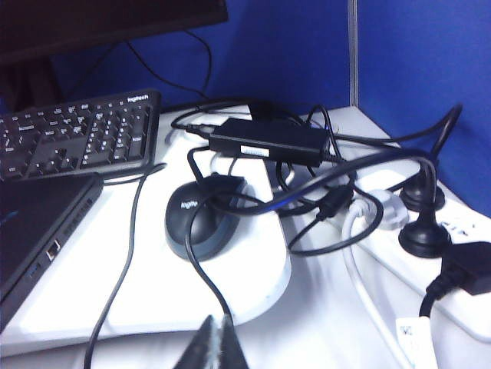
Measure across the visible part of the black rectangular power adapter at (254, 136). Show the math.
Real span: about 13.9 cm
Endpoints: (210, 131), (328, 147)
Span in the image = sqrt((328 - 210)^2 + (147 - 131)^2) = 119 px
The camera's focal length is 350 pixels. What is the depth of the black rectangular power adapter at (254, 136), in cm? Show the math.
Distance from the camera = focal length * real span / span in the image = 350 * 13.9 / 119 = 40.9 cm
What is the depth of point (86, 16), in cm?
42.2
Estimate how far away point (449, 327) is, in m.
0.250
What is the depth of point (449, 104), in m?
0.374
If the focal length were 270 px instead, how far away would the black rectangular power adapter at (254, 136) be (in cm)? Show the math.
Distance from the camera = focal length * real span / span in the image = 270 * 13.9 / 119 = 31.5 cm
